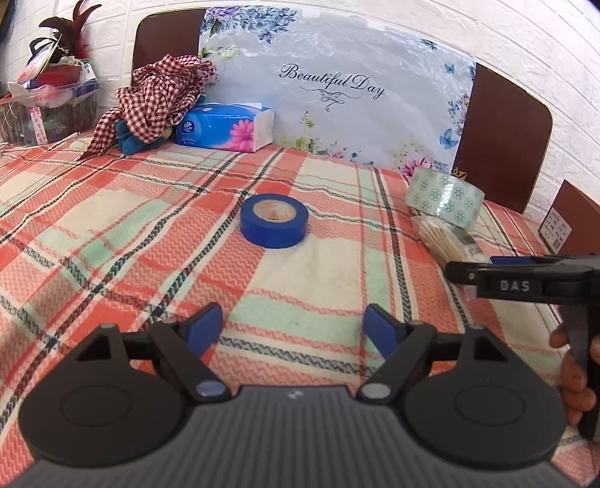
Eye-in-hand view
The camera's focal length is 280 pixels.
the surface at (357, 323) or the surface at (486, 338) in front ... The surface at (486, 338).
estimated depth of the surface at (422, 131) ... 16.2in.
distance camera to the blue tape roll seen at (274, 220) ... 8.7in.
